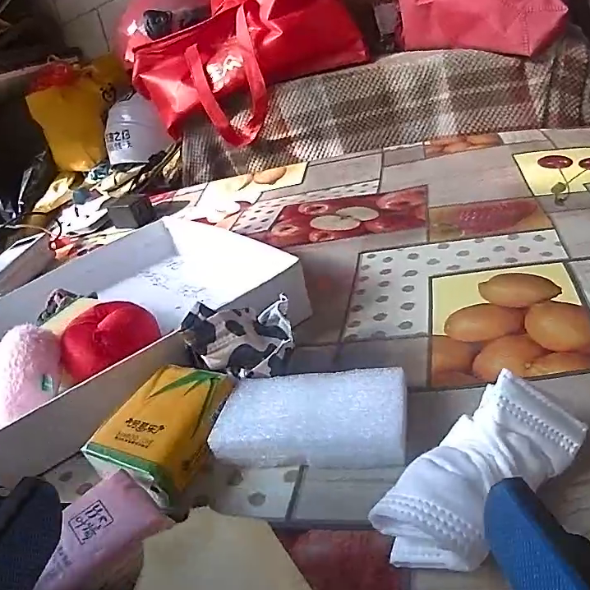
Compute the real length of the white foam block at [344, 420]. [millimetres] Number only. Answer: 88
Find the depth of the white foam block at [344, 420]. [millimetres] Number only. Answer: 219
